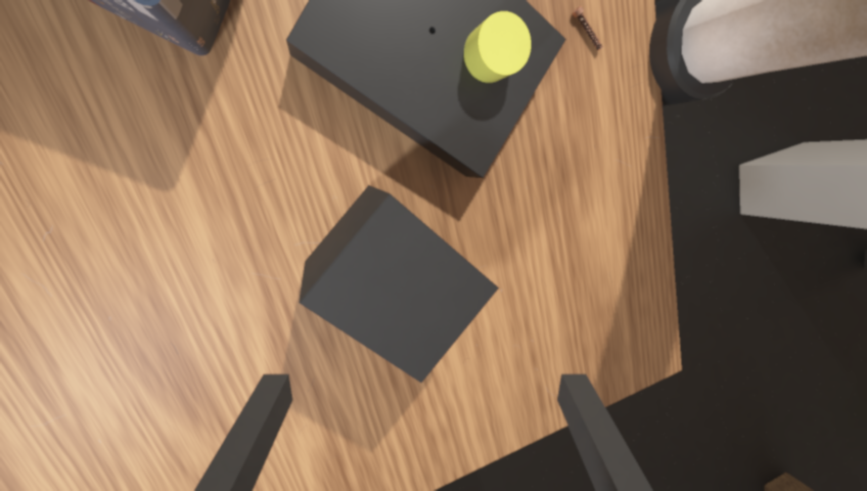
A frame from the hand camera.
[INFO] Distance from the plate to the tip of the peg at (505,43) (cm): 2.3
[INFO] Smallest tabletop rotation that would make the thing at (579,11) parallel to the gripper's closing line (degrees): 45
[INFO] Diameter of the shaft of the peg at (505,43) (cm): 3.4
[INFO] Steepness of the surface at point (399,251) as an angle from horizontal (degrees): 0
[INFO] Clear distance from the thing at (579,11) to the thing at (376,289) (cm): 19.8
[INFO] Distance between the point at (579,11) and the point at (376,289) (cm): 25.7
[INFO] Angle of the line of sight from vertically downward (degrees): 21
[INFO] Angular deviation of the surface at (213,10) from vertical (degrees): 0
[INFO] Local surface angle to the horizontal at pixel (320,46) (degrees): 0
